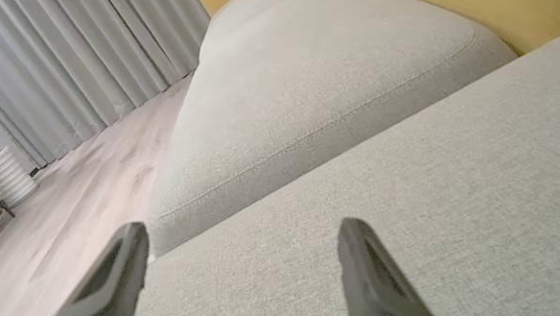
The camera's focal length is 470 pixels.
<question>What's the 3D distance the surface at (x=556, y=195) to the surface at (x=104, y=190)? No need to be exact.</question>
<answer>approximately 224 centimetres</answer>
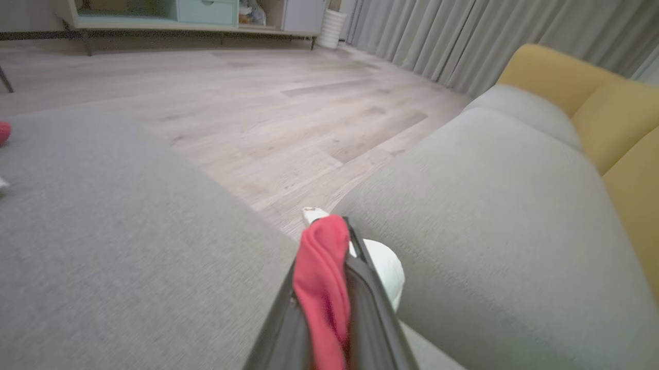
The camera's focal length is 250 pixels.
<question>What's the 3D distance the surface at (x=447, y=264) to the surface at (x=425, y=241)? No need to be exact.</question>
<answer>approximately 4 centimetres</answer>
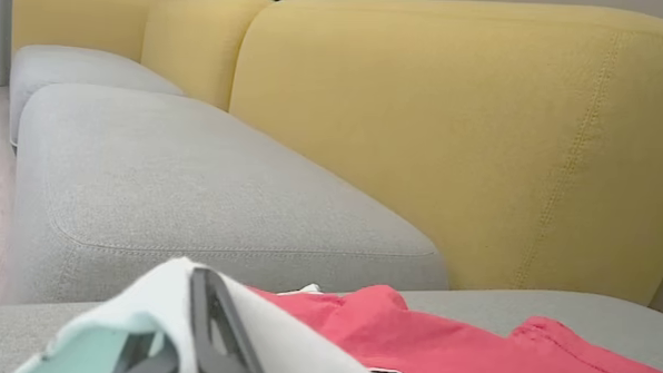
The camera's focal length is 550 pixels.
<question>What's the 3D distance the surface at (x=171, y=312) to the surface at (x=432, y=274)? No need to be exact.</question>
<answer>approximately 73 centimetres</answer>
